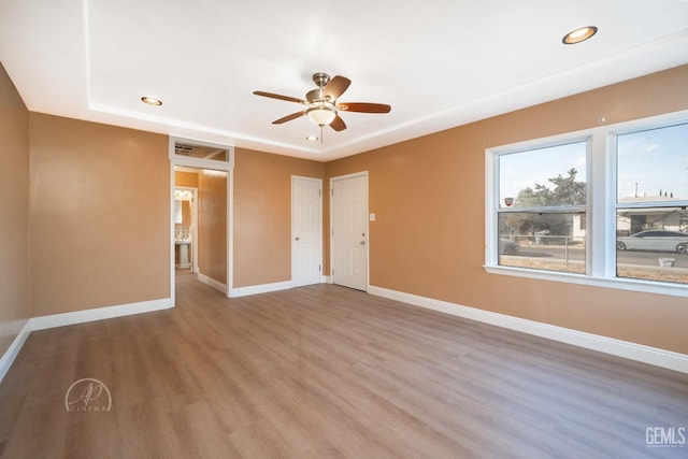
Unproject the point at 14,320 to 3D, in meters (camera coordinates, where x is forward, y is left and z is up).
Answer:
(2.81, 3.20, -0.89)

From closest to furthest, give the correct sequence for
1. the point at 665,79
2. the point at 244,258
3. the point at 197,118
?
the point at 665,79 → the point at 197,118 → the point at 244,258

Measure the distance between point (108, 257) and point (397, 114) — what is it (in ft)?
14.2

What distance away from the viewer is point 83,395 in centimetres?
219

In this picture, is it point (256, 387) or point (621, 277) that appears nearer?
point (256, 387)

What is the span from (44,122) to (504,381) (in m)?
5.71

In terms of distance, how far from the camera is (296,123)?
4031 millimetres

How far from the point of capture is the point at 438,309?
4203 mm

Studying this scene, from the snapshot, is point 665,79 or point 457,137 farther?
point 457,137

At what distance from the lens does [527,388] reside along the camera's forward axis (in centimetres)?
226

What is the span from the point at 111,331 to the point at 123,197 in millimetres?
1796

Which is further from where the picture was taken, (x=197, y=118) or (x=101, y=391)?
(x=197, y=118)

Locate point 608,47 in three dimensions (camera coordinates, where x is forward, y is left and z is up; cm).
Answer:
(232, -213, 146)

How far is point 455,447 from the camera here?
1.67m

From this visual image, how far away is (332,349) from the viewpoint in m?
2.96

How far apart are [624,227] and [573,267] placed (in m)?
0.58

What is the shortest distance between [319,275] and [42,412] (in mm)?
4530

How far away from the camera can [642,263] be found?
2.73 meters

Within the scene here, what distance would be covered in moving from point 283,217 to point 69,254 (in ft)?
10.1

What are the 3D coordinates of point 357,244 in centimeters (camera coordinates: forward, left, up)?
(561, -26, -29)

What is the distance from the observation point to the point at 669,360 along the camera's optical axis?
98.7 inches

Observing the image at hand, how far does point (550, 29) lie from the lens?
213 cm

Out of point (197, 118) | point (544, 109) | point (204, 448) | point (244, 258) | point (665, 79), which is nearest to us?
point (204, 448)
